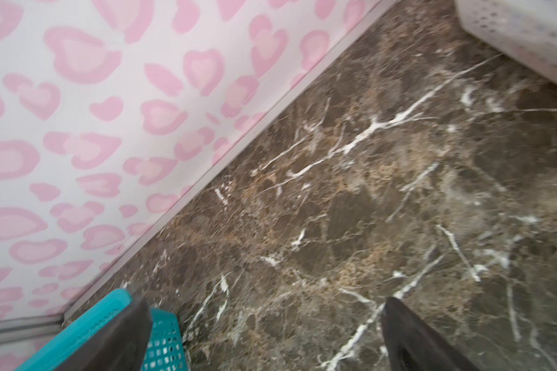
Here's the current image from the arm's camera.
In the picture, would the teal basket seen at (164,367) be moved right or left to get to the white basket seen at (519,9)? right
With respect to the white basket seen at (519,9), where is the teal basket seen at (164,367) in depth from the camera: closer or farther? farther
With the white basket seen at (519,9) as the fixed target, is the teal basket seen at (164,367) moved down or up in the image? up
